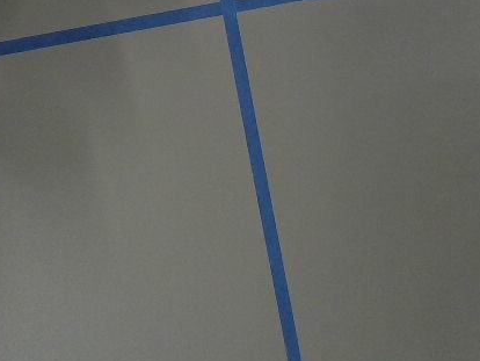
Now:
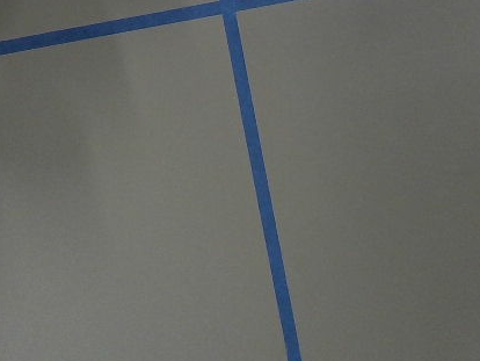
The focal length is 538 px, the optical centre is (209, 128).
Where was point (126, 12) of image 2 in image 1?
[127, 12]
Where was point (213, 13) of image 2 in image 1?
[214, 14]
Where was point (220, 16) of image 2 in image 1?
[221, 17]
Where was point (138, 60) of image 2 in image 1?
[139, 61]
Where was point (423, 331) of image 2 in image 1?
[424, 332]
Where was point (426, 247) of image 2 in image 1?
[426, 249]
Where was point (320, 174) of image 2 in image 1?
[321, 175]
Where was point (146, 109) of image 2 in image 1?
[147, 110]
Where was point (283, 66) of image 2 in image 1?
[284, 67]
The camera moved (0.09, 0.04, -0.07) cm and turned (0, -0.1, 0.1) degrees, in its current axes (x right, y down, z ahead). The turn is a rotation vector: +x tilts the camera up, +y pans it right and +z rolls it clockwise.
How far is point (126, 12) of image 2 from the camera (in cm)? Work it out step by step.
Same point in image 1: (127, 12)
Lens distortion: small
Without the rotation = (127, 12) rotated by (0, 0.1, -0.1) degrees = (128, 12)
Shift in x = 128 - 126 = 2 px, too small to triangulate
Depth ≈ 39.8 cm
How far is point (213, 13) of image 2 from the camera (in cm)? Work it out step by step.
Same point in image 1: (214, 14)
Lens distortion: small
Without the rotation = (214, 14) rotated by (0, 0.1, -0.1) degrees = (215, 14)
Shift in x = 215 - 213 = 2 px, too small to triangulate
Depth ≈ 39.9 cm
